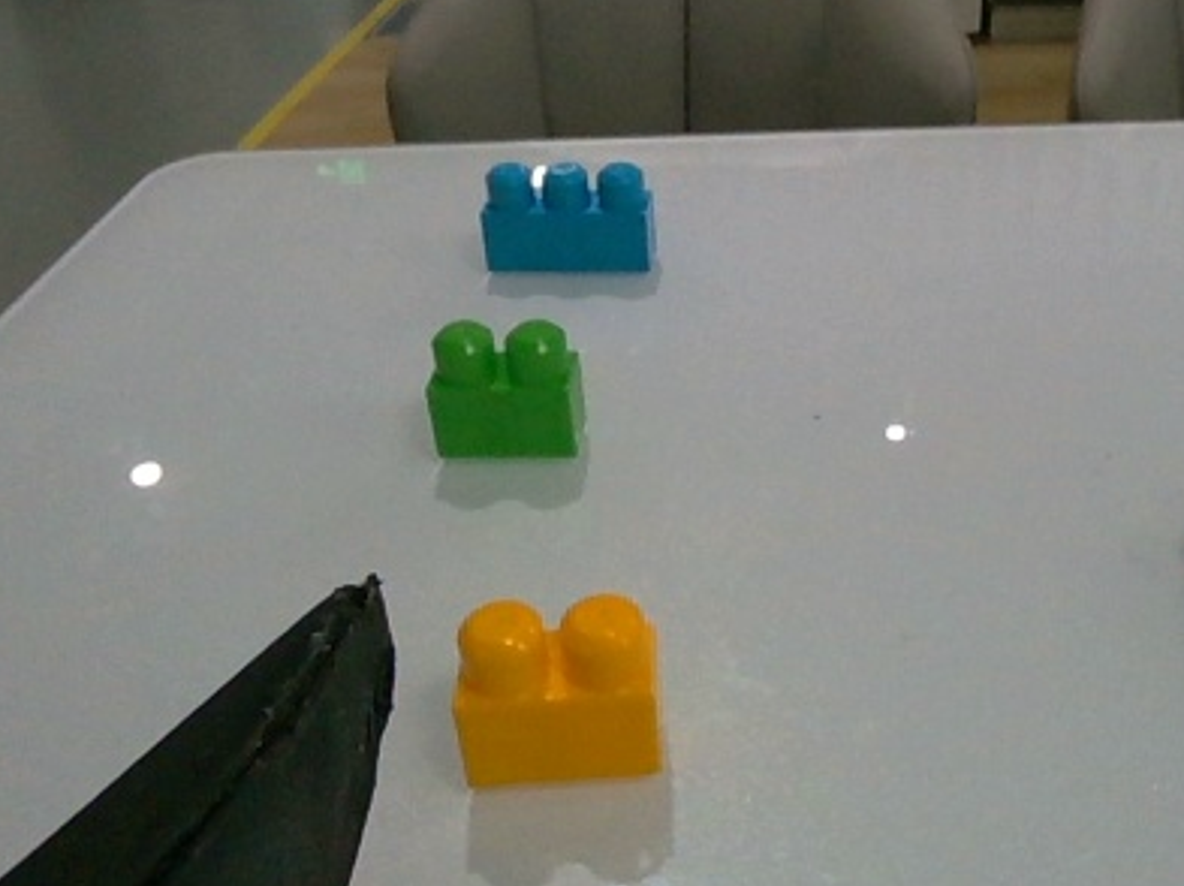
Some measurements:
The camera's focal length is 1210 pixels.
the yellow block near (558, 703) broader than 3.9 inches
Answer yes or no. No.
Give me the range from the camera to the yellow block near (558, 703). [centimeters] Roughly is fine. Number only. 37
